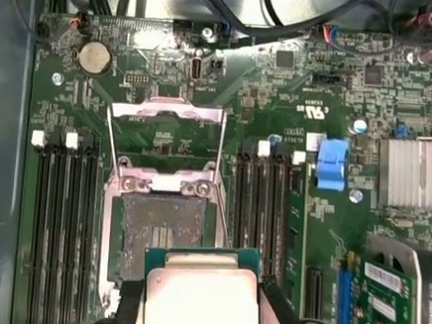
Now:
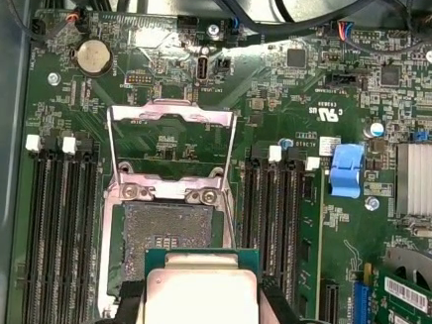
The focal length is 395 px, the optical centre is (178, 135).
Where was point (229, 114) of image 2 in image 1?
[220, 111]
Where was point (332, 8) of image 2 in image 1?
[319, 12]
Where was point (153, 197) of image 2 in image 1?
[150, 190]
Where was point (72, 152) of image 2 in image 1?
[75, 147]
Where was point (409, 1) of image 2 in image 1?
[391, 6]
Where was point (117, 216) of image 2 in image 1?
[116, 207]
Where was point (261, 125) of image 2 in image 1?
[251, 122]
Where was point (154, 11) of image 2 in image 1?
[151, 15]
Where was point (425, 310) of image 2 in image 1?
[398, 291]
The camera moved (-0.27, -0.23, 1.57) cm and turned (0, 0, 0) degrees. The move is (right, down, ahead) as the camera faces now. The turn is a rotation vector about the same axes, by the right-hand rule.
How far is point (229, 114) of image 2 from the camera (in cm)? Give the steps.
Match in image 1: (220, 111)
Lens distortion: small
With the camera's turn undone = (220, 111) rotated by (0, 0, 0) degrees = (220, 111)
Shift in x = 220 − 229 = -9 px, too small to triangulate
Estimated depth ≈ 22.8 cm
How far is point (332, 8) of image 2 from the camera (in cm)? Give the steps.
Match in image 1: (319, 12)
Lens distortion: small
With the camera's turn undone = (319, 12) rotated by (0, 0, 0) degrees = (319, 12)
Shift in x = 319 − 332 = -13 px
Pixels from centre = 319 − 178 = 141 px
Depth = (focal length × move right − pixels from centre × move ahead) / shift = (395 × (-0.27) − 141 × 1.57) / (-13) = (-106.65 − 221.37) / (-13) = -328.02 / (-13) = 25.2 cm
